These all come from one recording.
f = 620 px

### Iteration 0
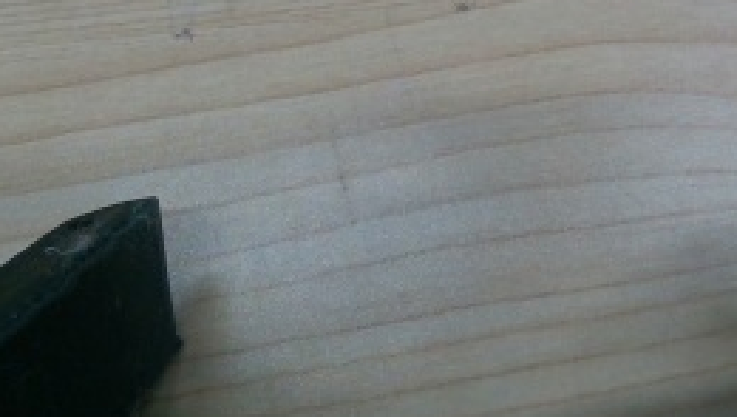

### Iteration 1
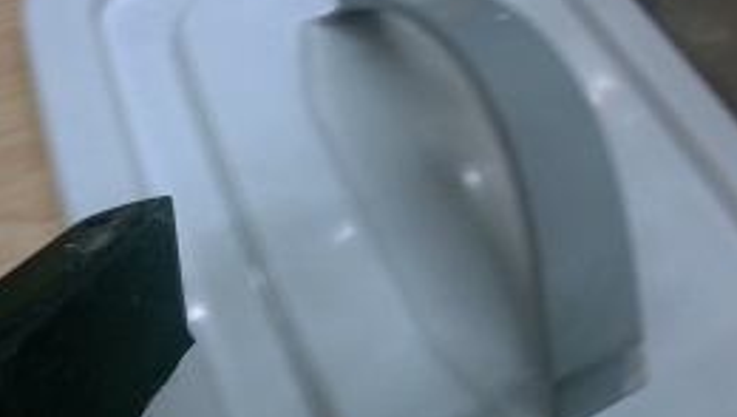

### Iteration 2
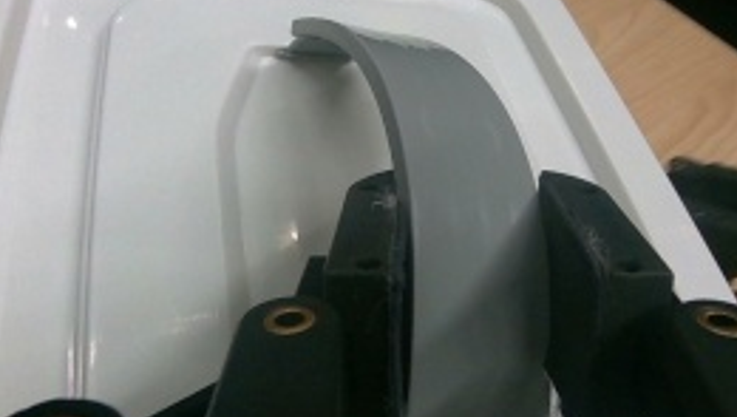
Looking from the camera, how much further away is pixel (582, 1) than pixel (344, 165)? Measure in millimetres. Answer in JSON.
{"result_mm": 360}
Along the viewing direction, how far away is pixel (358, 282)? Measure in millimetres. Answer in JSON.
{"result_mm": 75}
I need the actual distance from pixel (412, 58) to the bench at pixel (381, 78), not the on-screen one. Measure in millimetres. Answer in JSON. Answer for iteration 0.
{"result_mm": 7}
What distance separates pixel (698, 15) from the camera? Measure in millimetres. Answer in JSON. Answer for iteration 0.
{"result_mm": 118}
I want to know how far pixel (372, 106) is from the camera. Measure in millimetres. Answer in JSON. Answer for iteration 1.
{"result_mm": 176}
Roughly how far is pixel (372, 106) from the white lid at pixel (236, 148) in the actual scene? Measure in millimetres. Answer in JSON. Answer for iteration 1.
{"result_mm": 40}
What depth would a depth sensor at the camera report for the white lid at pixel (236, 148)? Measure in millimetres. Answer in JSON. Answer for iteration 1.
{"result_mm": 167}
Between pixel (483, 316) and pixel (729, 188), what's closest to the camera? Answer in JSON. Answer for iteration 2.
{"result": "pixel (483, 316)"}
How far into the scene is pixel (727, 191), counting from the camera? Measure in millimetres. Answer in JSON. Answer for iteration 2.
{"result_mm": 240}
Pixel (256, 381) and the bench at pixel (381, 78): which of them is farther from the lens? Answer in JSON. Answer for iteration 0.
{"result": "bench at pixel (381, 78)"}
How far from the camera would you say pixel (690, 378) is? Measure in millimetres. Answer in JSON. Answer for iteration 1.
{"result_mm": 144}
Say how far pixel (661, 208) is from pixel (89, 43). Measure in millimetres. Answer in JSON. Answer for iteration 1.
{"result_mm": 166}
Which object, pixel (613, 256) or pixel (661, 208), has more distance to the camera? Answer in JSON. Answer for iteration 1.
{"result": "pixel (661, 208)"}
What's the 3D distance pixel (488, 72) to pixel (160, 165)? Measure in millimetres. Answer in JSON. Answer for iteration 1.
{"result_mm": 90}
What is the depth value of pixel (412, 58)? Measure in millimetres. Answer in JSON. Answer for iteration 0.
{"result_mm": 117}
